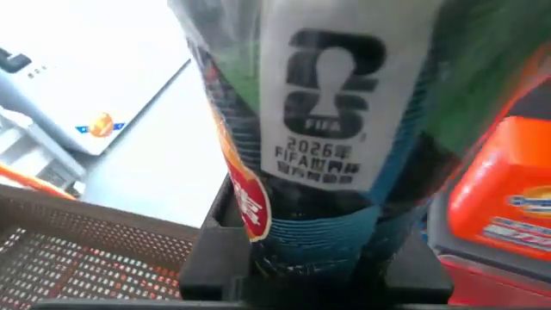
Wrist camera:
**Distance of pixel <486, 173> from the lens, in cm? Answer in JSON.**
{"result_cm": 17.2}

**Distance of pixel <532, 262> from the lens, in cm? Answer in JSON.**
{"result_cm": 19.4}

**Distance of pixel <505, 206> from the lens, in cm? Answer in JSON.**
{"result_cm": 17.3}

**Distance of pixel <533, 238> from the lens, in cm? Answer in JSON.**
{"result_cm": 17.9}

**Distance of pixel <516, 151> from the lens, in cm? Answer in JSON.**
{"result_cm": 15.9}

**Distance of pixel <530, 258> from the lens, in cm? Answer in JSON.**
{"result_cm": 19.2}

